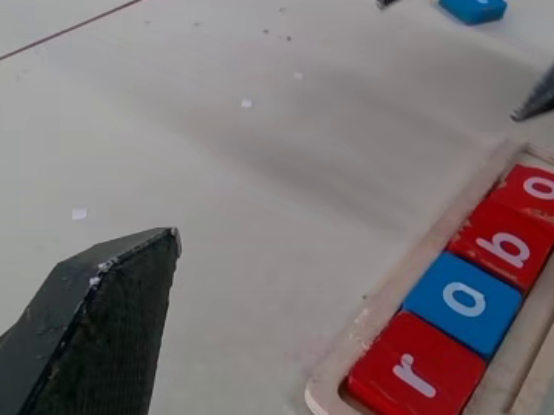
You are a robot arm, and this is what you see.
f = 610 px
How far off is the blue block at 473,3 from whoever took this picture? In cm, please. Tell me briefly. Measured from the camera, the blue block at 473,3 is 34 centimetres away.
What's the range from the camera to the spot at pixel 417,96? In cm, please. Tell me briefly. Seen from the camera, the spot at pixel 417,96 lies at a depth of 28 centimetres.
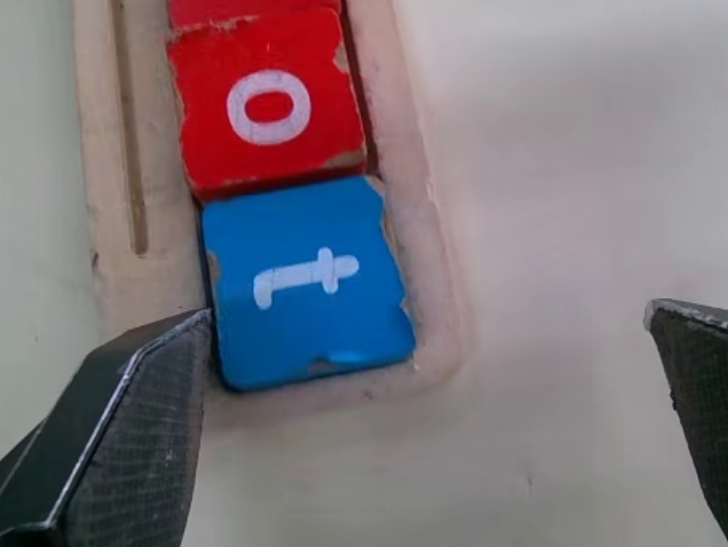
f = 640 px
How far off is the wooden tray at 401,186 from whoever took this picture? In cm, please. Tell me briefly. Measured from the camera, the wooden tray at 401,186 is 11 centimetres away.
What's the range from the camera to the spot at pixel 8,546? In cm, please. Tell me briefly. Seen from the camera, the spot at pixel 8,546 lies at a depth of 5 centimetres.
